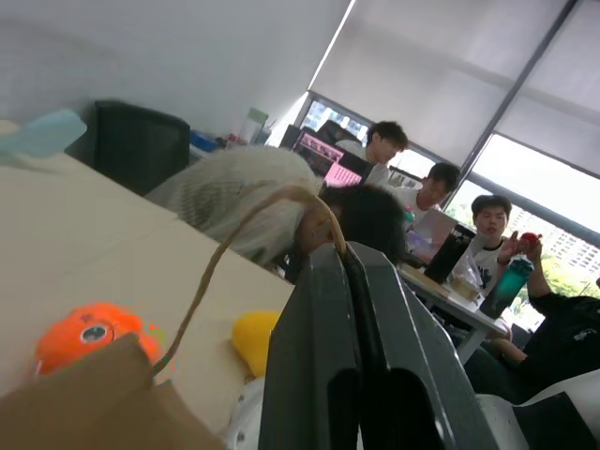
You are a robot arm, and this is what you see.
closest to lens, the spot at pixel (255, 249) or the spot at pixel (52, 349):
The spot at pixel (52, 349)
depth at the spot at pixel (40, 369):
0.276 metres
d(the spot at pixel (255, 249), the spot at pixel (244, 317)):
0.399 metres
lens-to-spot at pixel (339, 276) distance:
0.076 metres
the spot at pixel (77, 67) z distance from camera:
0.884 metres
